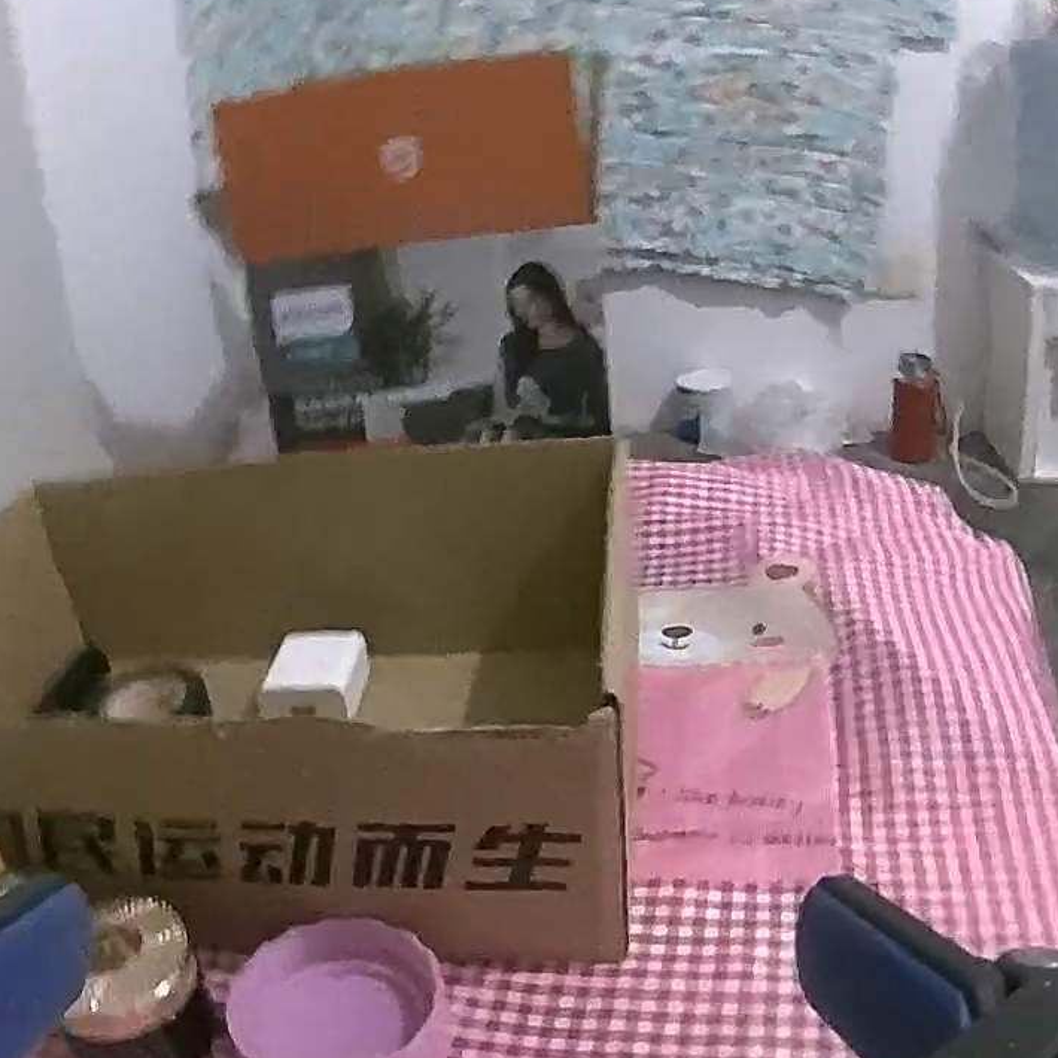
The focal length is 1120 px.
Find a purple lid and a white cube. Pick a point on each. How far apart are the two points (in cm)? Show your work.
Purple lid: pixel (336, 1017), depth ≈ 38.7 cm
White cube: pixel (319, 666), depth ≈ 54.2 cm
Offset across the image ≈ 12.5 cm
Depth offset = 54.2 - 38.7 = 15.5 cm
Total distance = √(offset across the image² + depth offset²) = √(12.5² + 15.5²) = 19.9 cm
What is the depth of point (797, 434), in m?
1.896
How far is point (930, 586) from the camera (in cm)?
57.6
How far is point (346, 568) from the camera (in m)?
0.578
